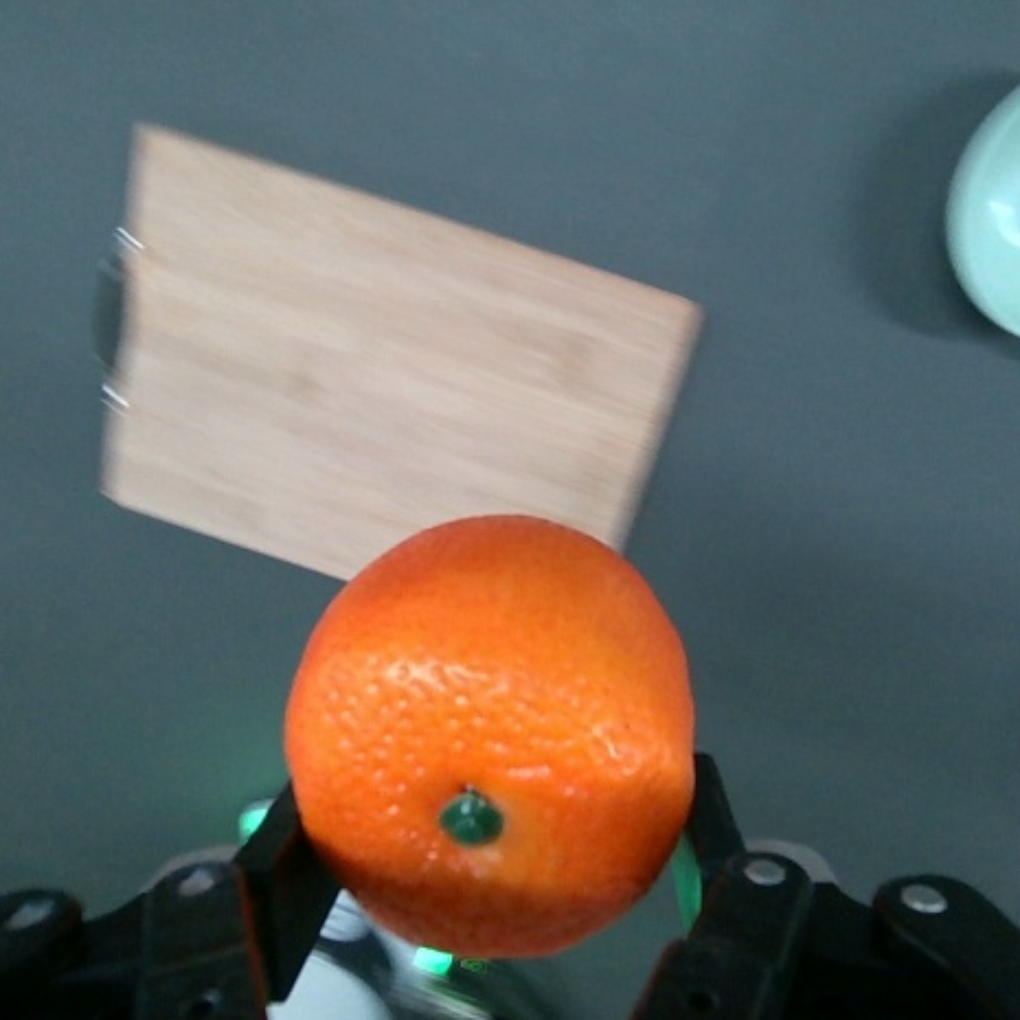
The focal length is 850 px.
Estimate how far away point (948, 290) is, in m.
0.47
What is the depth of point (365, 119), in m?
0.47
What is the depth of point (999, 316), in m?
0.42
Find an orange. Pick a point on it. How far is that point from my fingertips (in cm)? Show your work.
Where the fingertips would meet: pixel (510, 830), depth: about 16.4 cm
Orange: pixel (492, 709), depth: about 11.9 cm
Forward = object depth - fingertip depth = 11.9 - 16.4 = -4.5 cm
Right of the fingertips: about 0.0 cm
Down from the fingertips: about -3.4 cm
Total distance = sqrt(forward^2 + right^2 + down^2) = sqrt((-4.5)^2 + 0.0^2 + (-3.4)^2) = 5.6 cm
